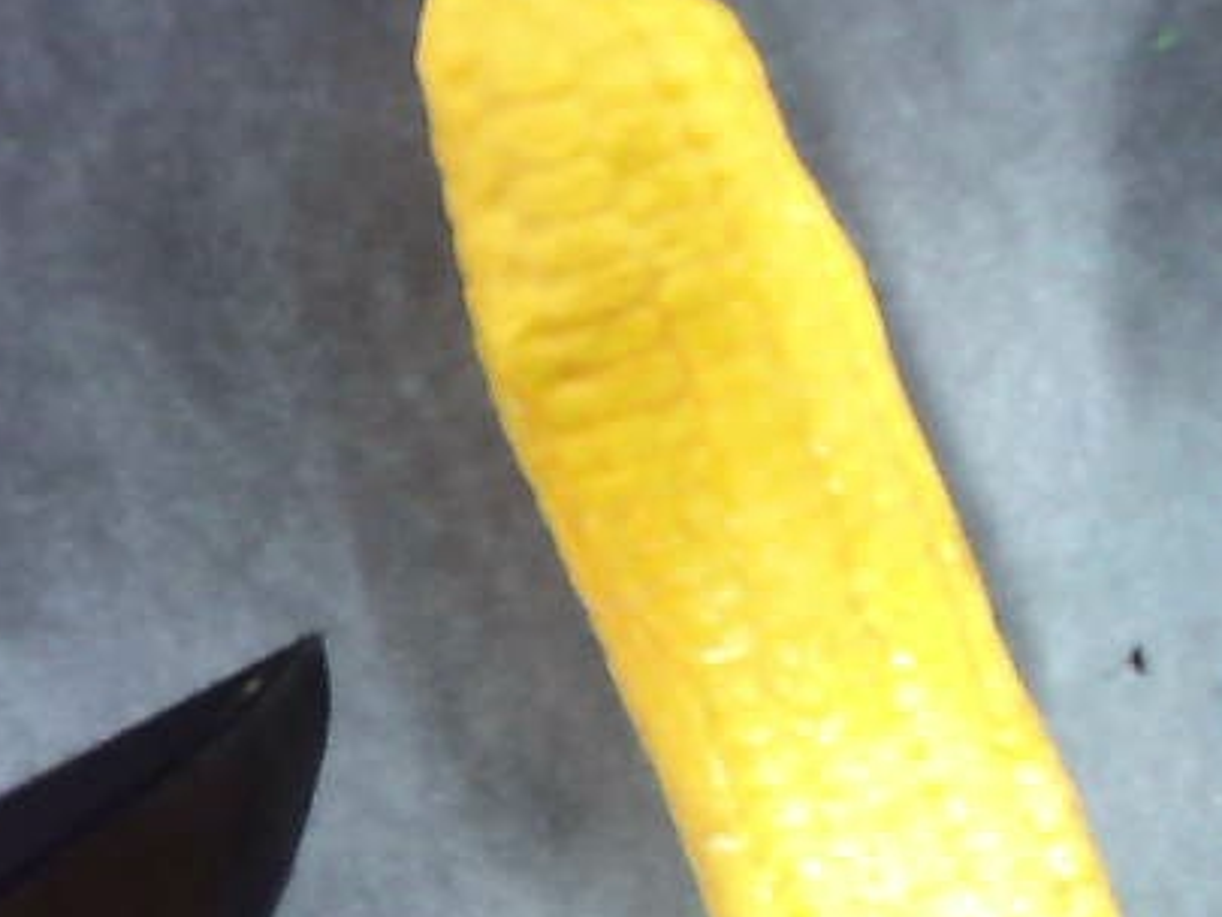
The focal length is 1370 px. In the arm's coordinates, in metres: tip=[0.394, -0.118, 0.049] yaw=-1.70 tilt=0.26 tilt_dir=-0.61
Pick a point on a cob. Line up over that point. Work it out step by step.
Cob: pixel (764, 550)
Spot straight below the gripper: (793, 676)
Offset right in the picture ≈ -0.003 m
Offset up in the picture ≈ 0.012 m
Picture right, in the arm's axes = (cos(yaw), sin(yaw)) = (cos(-1.70), sin(-1.70)) = (-0.129, -0.992)
Picture up, in the arm's axes = (-sin(yaw), cos(yaw)) = (0.992, -0.129)
Move = offset right × picture right + offset up × picture up = -0.003 × (-0.129, -0.992) + 0.012 × (0.992, -0.129) = (0.012, 0.001) m
New position = tip + move = (0.394, -0.118) + (0.012, 0.001) = (0.406, -0.117) m
Distance to move = √(0.012² + 0.001²) = 0.012 m
Lined up to begin with (within 0.02 m)? 0.012 < 0.02, so yes
